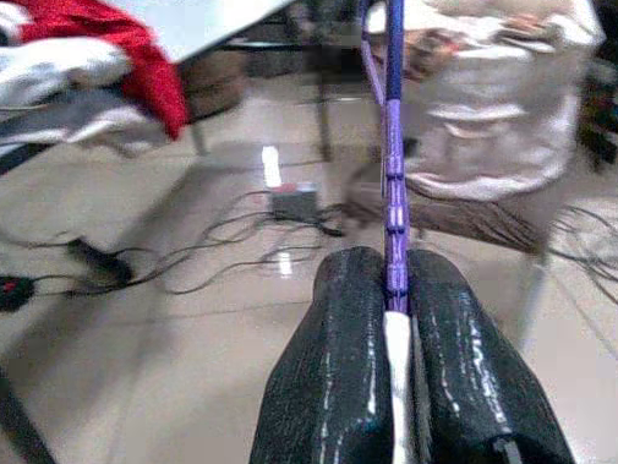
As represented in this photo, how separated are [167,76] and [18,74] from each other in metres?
0.19

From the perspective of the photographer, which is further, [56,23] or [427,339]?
[56,23]

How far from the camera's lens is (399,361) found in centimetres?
7.2

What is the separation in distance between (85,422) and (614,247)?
1322mm

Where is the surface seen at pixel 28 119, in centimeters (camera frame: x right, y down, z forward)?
(-29.7, -12.0, 54.6)

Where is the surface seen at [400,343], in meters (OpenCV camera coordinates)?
(0.014, 0.017, 0.074)

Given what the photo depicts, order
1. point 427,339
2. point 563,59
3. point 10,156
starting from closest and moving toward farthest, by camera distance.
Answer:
point 427,339, point 10,156, point 563,59

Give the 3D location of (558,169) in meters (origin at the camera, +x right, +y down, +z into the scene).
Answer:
(0.462, -0.115, 0.885)

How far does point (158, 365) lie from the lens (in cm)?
111.5

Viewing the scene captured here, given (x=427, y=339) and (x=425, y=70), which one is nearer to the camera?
(x=427, y=339)

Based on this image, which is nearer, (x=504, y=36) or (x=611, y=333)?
(x=504, y=36)

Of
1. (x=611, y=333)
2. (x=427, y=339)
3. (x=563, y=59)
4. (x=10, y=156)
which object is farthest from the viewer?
(x=611, y=333)

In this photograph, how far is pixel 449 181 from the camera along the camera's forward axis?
2.796 feet

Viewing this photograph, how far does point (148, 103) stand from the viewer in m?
0.65

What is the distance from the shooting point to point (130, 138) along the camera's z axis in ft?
2.13

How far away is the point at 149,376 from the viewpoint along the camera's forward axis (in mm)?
1094

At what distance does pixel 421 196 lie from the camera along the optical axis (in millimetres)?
882

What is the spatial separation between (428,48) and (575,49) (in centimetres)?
22.6

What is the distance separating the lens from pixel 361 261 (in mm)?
83

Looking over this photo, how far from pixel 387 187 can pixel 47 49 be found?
21.87 inches

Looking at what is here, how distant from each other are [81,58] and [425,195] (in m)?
0.57

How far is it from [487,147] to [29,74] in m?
0.65

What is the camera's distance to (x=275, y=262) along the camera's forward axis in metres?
1.37
